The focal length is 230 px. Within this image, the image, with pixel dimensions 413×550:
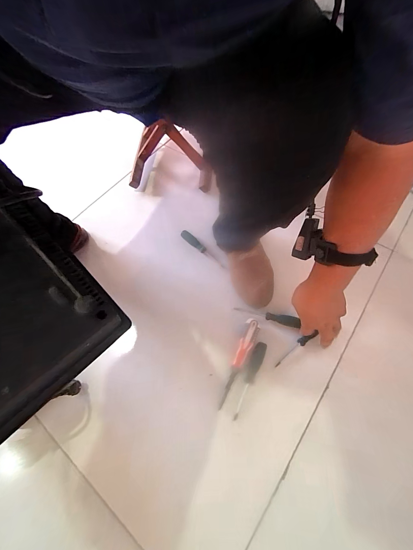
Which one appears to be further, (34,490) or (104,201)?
(104,201)

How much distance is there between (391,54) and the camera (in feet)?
0.512

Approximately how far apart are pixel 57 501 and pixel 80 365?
0.359m

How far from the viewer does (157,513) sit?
40.3 centimetres

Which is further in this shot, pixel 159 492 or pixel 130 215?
pixel 130 215

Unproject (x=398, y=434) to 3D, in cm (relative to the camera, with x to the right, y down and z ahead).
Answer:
(37.4, 31.3, 45.5)

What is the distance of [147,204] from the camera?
0.757 m

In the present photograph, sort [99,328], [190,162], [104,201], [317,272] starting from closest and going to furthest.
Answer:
[99,328] → [317,272] → [104,201] → [190,162]

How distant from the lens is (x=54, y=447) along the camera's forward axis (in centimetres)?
45.2

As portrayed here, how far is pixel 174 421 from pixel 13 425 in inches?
12.50

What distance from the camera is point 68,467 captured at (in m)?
0.436

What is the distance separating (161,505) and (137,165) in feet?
2.715

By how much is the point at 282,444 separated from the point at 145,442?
26.0cm

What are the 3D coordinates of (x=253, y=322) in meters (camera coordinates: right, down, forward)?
(0.102, 0.102, 0.500)

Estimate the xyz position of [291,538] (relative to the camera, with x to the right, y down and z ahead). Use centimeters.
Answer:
(14.4, 44.5, 39.3)

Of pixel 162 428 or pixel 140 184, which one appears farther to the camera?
pixel 140 184

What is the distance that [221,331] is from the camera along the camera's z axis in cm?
55.5

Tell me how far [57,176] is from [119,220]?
0.609 ft

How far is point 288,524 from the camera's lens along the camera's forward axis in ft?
1.331

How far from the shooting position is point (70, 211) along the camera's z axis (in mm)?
630

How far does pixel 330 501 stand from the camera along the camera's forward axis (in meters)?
0.412

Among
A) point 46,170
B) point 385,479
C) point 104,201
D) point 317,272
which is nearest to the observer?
point 317,272

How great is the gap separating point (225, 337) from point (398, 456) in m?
0.389
